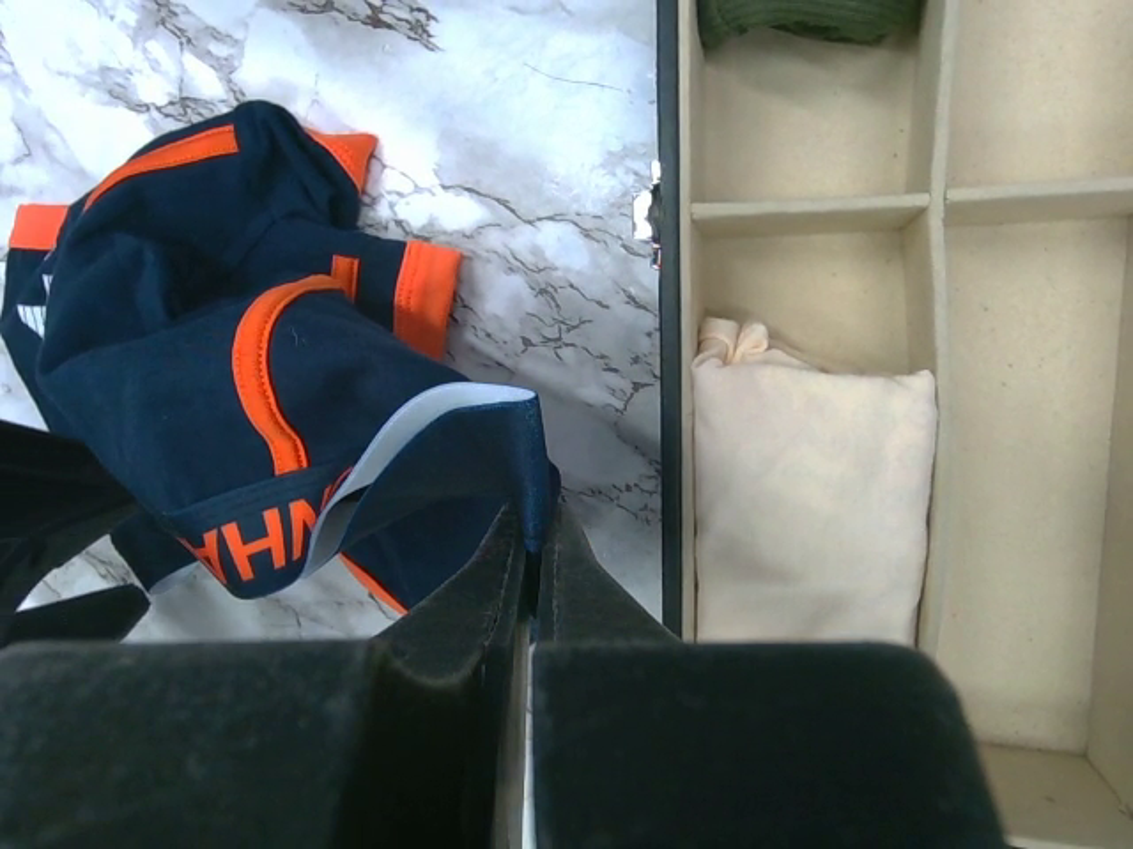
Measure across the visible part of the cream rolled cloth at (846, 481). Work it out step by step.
Real size ≈ 5.7 cm
Edge pixels: (694, 479), (930, 483)
Size in pixels = sqrt((930 - 694)^2 + (483 - 479)^2) = 236 px
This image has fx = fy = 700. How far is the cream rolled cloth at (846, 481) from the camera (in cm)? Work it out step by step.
Depth = focal length * real size / size in pixels = 700 * 5.7 / 236 = 16.9 cm
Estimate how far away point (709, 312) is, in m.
0.220
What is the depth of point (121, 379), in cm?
18.7
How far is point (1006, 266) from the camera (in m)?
0.195
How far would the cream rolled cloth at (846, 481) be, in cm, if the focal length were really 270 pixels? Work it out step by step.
Depth = focal length * real size / size in pixels = 270 * 5.7 / 236 = 6.5 cm
